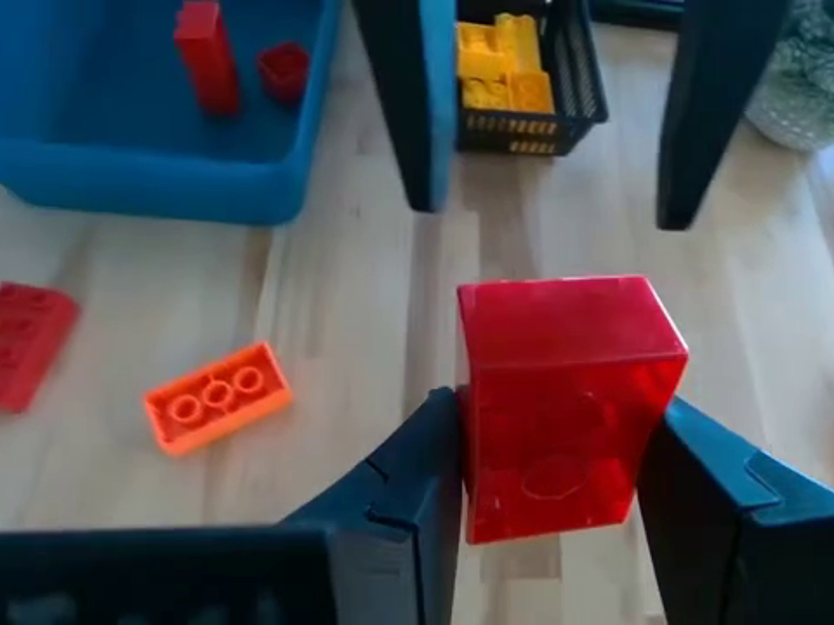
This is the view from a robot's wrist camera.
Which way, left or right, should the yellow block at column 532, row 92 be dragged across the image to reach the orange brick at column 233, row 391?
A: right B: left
B
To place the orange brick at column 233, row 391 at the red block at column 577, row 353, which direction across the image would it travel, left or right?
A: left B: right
B
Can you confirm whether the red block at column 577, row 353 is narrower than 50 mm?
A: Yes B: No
A
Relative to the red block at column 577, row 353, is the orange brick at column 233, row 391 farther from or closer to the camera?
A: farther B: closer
A
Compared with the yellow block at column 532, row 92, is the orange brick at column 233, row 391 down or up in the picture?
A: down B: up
A
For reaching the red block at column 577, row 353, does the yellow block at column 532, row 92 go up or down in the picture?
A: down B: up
A
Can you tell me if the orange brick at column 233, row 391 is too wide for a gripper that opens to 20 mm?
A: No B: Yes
B
